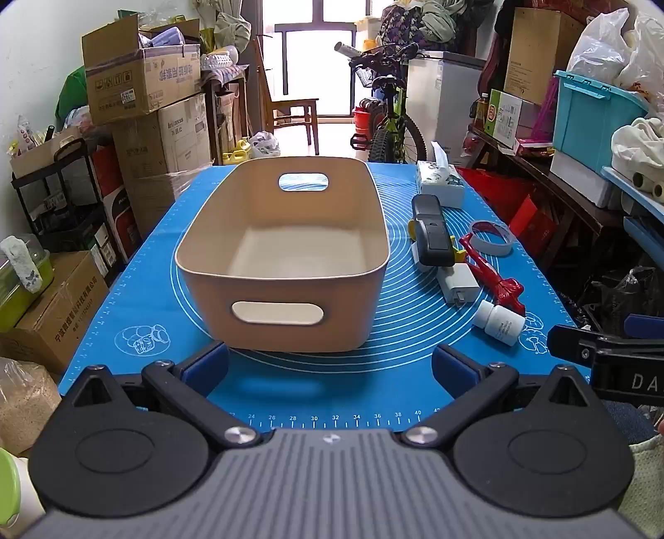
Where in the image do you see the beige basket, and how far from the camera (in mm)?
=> 232,232, 438 mm
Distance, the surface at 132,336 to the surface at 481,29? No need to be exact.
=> 2535 mm
